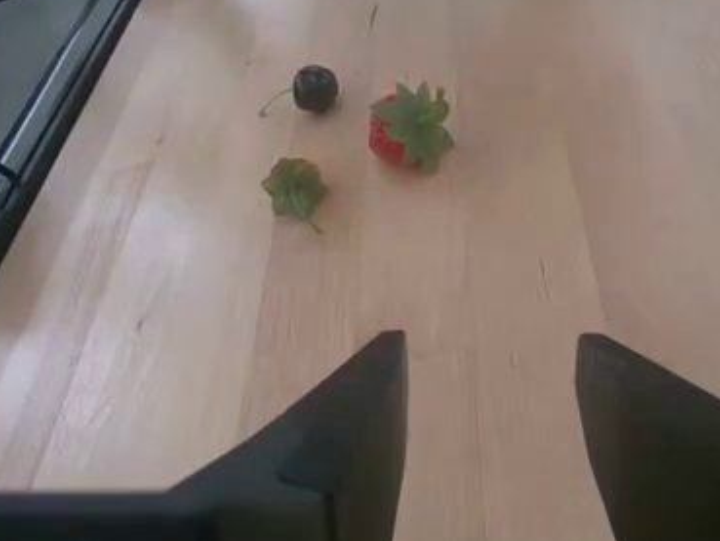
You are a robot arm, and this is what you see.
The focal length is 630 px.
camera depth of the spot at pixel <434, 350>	23 centimetres
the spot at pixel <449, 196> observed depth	27 centimetres
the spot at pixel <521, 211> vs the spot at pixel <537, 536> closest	the spot at pixel <537, 536>
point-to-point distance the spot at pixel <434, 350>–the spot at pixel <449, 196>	8 centimetres
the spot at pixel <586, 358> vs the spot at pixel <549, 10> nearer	the spot at pixel <586, 358>
